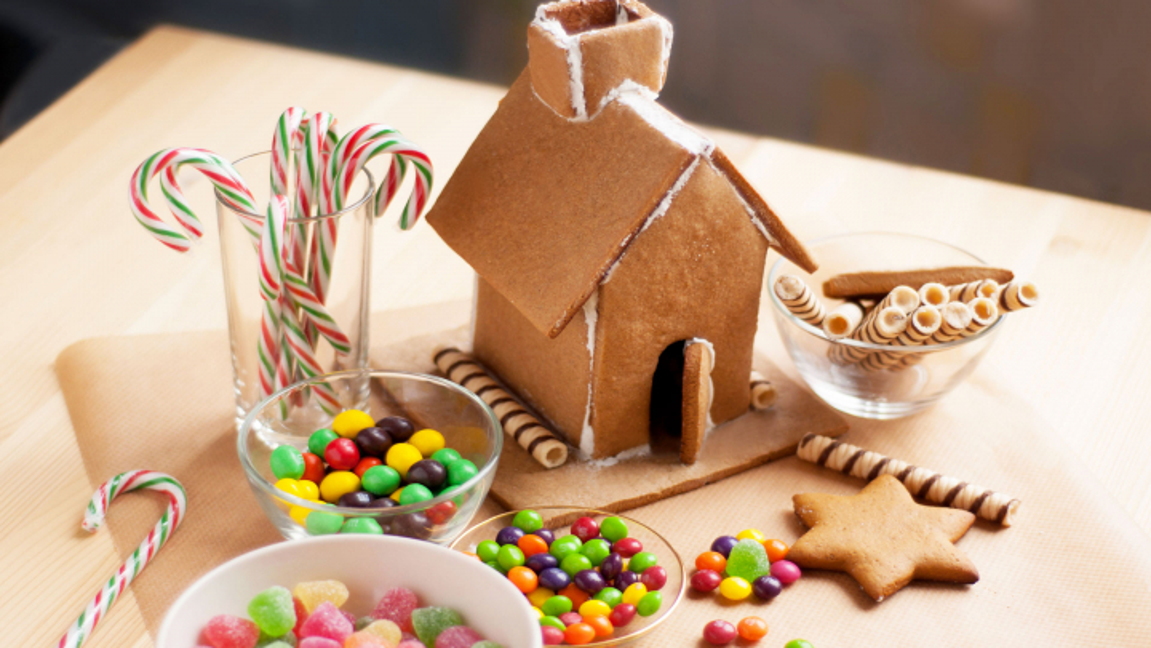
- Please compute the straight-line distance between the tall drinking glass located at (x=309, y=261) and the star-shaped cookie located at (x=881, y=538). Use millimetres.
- It's about 313 mm.
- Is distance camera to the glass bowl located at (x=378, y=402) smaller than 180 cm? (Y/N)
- Y.
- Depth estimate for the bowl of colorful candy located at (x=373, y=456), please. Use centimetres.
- Close to 83.9 cm.
